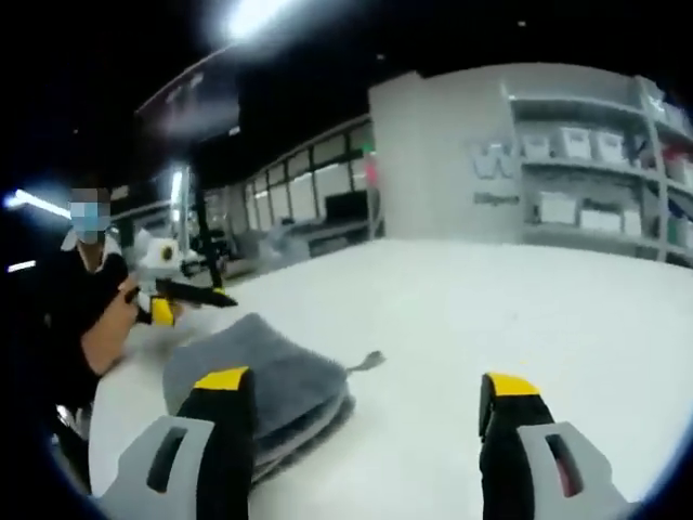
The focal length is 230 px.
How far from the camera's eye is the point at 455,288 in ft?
1.442

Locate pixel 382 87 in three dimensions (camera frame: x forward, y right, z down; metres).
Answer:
(2.227, 0.273, -2.344)

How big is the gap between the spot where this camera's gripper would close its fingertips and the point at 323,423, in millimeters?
84

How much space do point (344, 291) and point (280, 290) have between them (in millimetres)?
177

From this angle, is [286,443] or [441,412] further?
[441,412]

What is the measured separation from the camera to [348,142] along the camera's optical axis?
3.563 metres

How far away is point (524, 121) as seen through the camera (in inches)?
59.88

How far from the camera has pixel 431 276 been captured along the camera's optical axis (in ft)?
1.731

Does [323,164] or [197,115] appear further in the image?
[323,164]

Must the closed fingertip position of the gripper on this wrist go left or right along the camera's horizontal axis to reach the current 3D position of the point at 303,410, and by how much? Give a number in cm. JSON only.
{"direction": "left", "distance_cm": 5.2}

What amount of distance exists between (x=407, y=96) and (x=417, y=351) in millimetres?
2910

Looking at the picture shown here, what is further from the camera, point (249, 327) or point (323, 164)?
point (323, 164)

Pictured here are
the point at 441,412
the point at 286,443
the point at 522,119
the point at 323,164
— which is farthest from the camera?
the point at 323,164

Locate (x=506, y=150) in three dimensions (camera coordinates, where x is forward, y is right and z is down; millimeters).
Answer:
(1821, 1528, -1277)

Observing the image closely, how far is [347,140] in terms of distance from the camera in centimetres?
355.9

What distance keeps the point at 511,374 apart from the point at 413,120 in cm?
280.5

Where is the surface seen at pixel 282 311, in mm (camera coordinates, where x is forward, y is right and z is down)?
(436, -159, 81)

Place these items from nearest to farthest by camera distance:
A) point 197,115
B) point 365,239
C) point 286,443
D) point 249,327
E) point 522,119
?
point 286,443 → point 249,327 → point 197,115 → point 522,119 → point 365,239

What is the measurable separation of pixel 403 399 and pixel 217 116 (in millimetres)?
718

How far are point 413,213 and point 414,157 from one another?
68.1 centimetres

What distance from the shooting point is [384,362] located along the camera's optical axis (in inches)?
10.10

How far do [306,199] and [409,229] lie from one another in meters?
2.648

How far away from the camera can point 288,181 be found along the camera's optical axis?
4671 mm

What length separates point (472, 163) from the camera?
2.106 meters

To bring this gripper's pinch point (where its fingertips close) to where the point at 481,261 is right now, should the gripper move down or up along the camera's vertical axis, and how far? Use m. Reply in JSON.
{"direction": "up", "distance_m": 0.082}

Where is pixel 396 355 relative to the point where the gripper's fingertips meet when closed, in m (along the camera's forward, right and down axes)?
(0.139, 0.032, 0.049)

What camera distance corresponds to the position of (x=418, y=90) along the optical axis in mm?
2039
